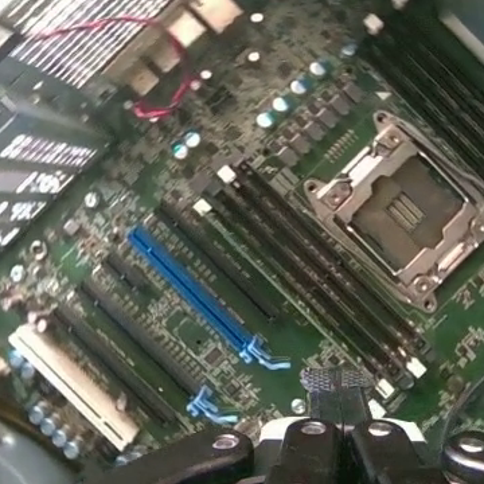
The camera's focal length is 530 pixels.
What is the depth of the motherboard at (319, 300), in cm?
29.6
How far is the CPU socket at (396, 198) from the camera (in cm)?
30.2
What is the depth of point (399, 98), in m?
0.308
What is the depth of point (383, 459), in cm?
8.9
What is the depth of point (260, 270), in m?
0.282
